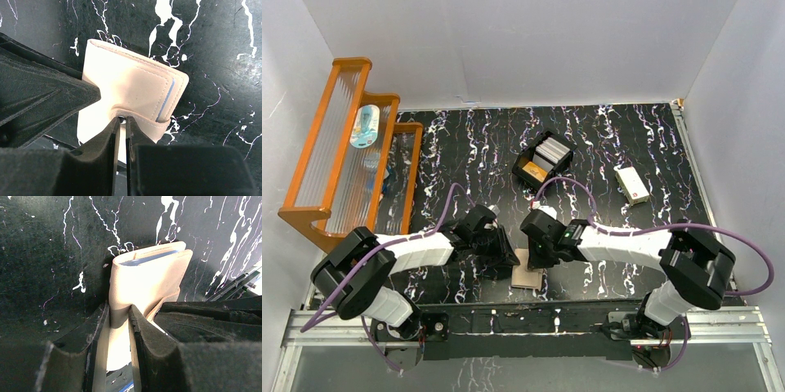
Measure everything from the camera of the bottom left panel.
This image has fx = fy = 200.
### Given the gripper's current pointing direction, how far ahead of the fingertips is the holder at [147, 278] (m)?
roughly 0.009 m

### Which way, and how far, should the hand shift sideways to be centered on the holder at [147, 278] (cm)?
right: 2.0 cm

